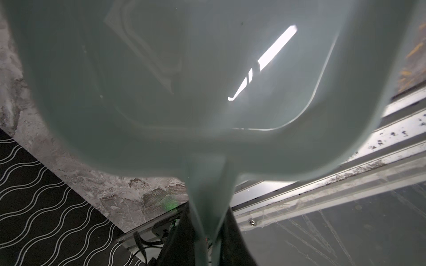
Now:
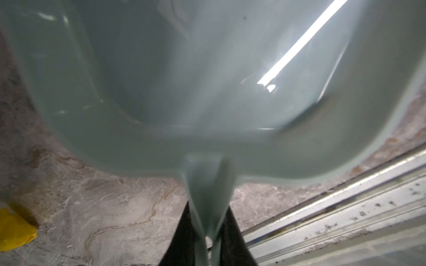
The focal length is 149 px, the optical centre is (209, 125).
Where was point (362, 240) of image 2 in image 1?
[377, 172]
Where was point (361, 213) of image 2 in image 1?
[378, 141]
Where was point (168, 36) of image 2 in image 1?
out of view
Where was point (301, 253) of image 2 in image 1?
[323, 184]
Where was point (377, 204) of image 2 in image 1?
[392, 133]
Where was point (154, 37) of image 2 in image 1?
out of view
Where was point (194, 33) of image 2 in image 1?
out of view
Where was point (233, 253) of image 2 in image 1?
on the gripper
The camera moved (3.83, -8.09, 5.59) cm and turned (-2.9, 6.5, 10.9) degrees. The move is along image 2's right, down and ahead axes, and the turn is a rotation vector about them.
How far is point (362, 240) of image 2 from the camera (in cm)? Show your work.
Match in image 1: (377, 172)
Lens distortion: small, but non-square pixels can throw off triangulation
Depth ≈ 11.9 cm
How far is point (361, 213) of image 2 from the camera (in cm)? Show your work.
Match in image 1: (378, 141)
Lens distortion: small, but non-square pixels can throw off triangulation
Depth ≈ 10.6 cm
